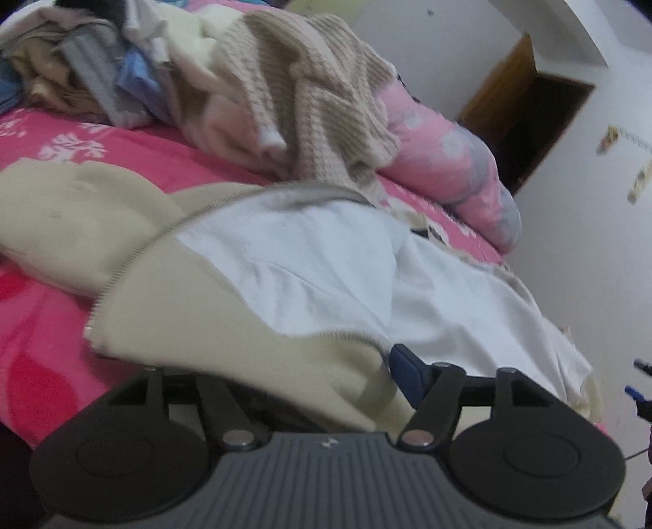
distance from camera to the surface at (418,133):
69.7cm
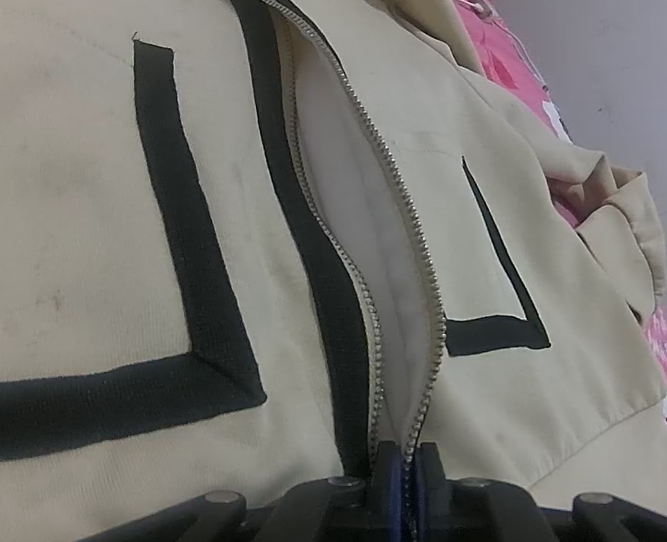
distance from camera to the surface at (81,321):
12.3cm
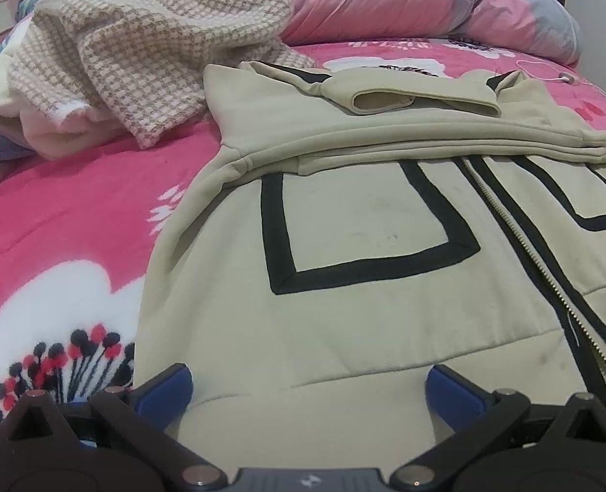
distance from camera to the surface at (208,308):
17.7cm
